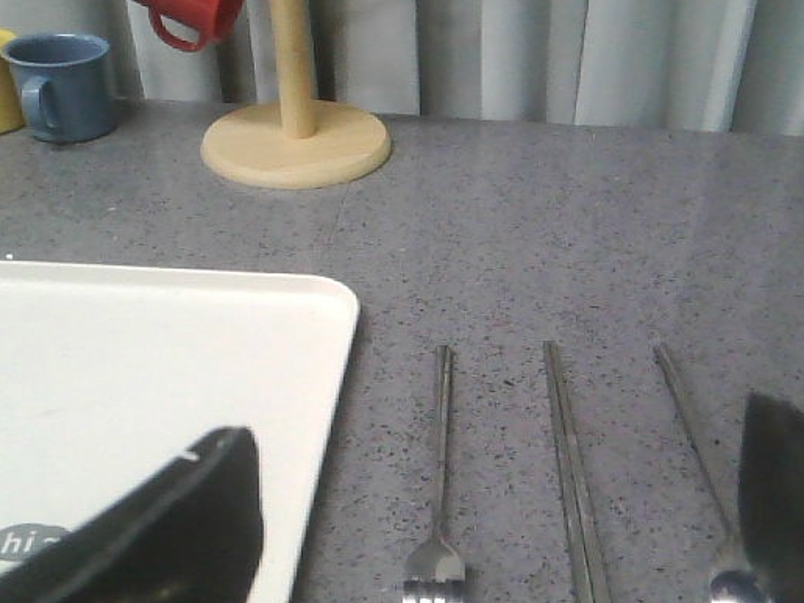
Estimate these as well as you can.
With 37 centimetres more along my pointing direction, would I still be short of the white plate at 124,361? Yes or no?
no
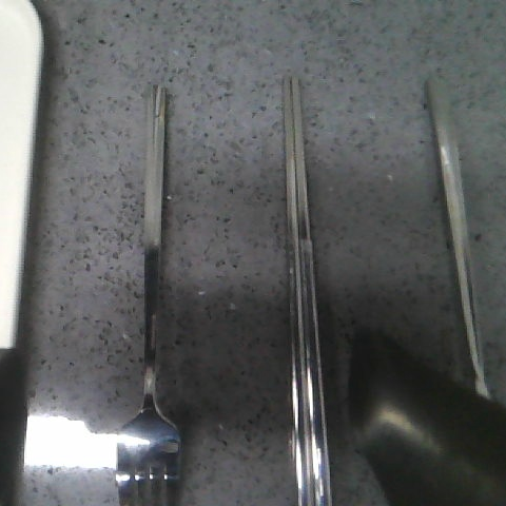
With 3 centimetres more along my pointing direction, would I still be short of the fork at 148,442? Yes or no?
yes
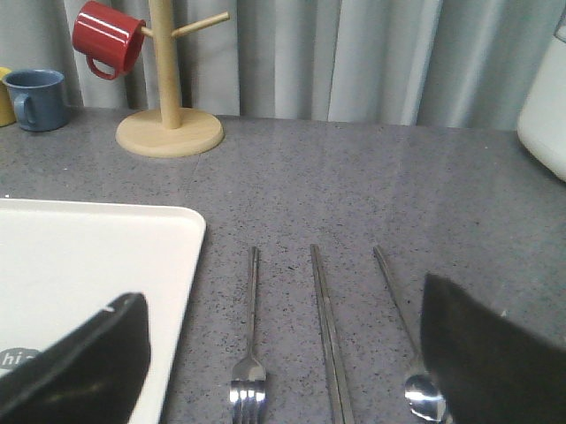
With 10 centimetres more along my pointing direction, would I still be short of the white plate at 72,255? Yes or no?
yes
